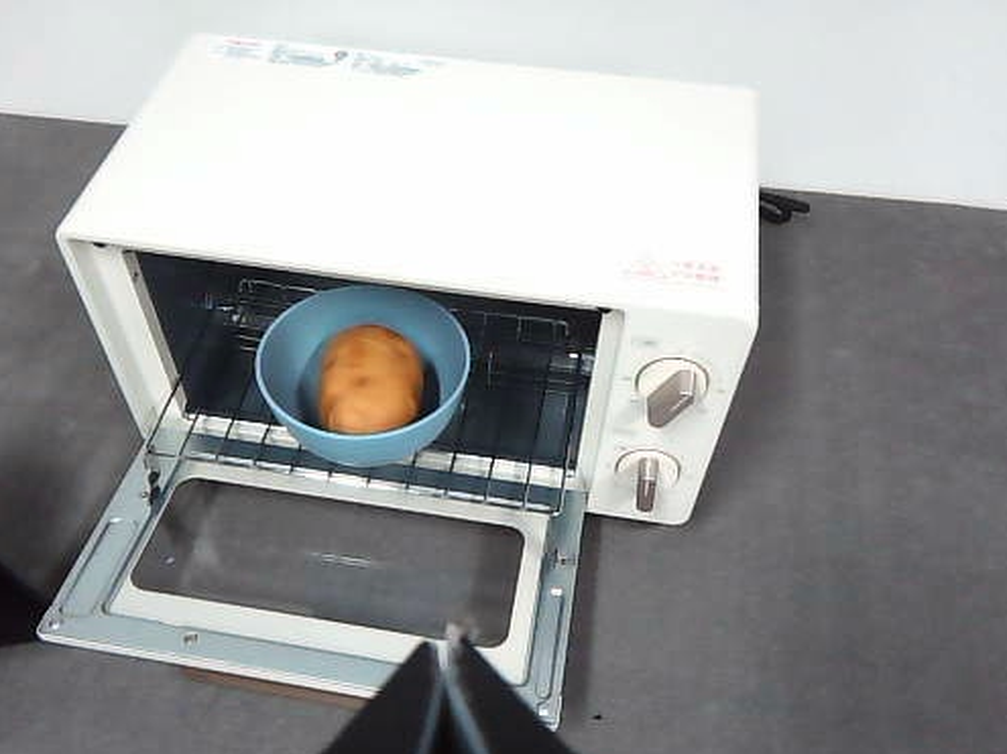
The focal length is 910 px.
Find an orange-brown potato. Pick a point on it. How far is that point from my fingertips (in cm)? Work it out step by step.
Where the fingertips would meet: at (450, 661), depth: about 13.4 cm
Orange-brown potato: at (369, 395), depth: about 49.0 cm
Forward = object depth - fingertip depth = 49.0 - 13.4 = 35.6 cm
Right of the fingertips: about -4.4 cm
Down from the fingertips: about -7.4 cm
Total distance = sqrt(forward^2 + right^2 + down^2) = sqrt(35.6^2 + (-4.4)^2 + (-7.4)^2) = 36.6 cm
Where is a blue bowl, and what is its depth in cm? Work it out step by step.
Location: (287, 360)
Edges: (257, 375), (466, 375)
Apparent size = 466 - 257 = 209 px
Real size: about 11.6 cm
Depth = focal length * real size / apparent size = 910 * 11.6 / 209 = 50.5 cm
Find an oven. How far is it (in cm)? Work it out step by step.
Location: (568, 208)
Edges: (106, 351), (726, 416)
Apparent size = sqrt((726 - 106)^2 + (416 - 351)^2) = 623 px
Real size: about 35.3 cm
Depth = focal length * real size / apparent size = 910 * 35.3 / 623 = 51.6 cm
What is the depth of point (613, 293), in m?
0.446
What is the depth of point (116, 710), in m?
0.533
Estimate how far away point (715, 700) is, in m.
0.542
